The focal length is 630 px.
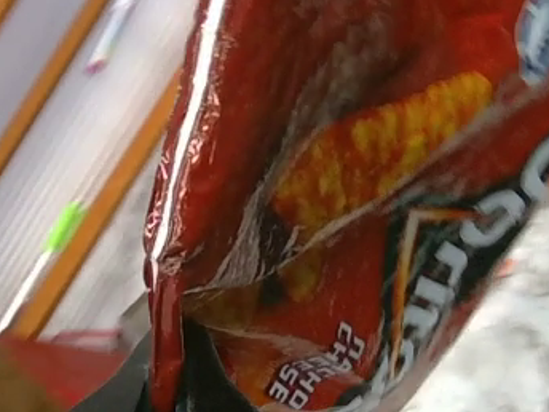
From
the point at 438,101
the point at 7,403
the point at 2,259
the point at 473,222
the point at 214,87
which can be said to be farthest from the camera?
the point at 2,259

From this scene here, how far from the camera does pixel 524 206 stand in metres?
0.182

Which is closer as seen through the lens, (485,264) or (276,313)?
(276,313)

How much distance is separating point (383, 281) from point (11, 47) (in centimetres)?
46.4

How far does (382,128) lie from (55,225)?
375mm

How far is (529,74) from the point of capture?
0.160 metres

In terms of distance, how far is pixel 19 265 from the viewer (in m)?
0.468

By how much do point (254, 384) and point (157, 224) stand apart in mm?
72

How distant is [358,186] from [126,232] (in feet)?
1.710

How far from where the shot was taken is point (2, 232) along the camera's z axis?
484 millimetres

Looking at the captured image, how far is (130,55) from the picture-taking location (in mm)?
502

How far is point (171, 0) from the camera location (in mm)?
506

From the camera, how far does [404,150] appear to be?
0.478ft

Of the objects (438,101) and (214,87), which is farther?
(438,101)

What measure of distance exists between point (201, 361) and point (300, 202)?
4.0 cm

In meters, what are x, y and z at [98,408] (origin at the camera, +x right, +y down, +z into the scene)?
(-0.026, 0.030, 0.088)

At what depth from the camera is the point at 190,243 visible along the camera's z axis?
0.323ft

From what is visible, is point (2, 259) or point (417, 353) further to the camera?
point (2, 259)

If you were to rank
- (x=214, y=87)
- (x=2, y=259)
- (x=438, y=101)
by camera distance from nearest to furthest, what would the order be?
1. (x=214, y=87)
2. (x=438, y=101)
3. (x=2, y=259)

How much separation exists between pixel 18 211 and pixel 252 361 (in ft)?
1.288

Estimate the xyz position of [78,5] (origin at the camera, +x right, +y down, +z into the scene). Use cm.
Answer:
(-16.9, -17.3, 53.9)

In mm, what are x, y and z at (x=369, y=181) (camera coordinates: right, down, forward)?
(21, -5, 142)

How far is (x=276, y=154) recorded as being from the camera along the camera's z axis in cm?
11.6
